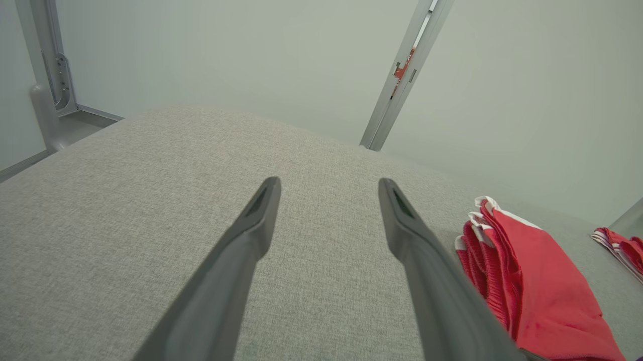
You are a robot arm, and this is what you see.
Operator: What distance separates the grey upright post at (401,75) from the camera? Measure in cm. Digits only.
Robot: 67
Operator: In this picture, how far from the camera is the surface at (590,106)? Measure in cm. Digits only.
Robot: 65
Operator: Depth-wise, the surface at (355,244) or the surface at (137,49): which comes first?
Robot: surface at (355,244)
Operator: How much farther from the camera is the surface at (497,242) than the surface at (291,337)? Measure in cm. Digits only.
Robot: 5
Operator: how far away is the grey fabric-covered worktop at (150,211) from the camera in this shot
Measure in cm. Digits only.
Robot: 21
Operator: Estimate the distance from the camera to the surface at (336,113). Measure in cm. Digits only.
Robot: 74
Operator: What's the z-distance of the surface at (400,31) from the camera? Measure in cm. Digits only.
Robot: 62
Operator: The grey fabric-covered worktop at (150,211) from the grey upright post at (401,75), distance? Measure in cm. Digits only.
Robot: 66
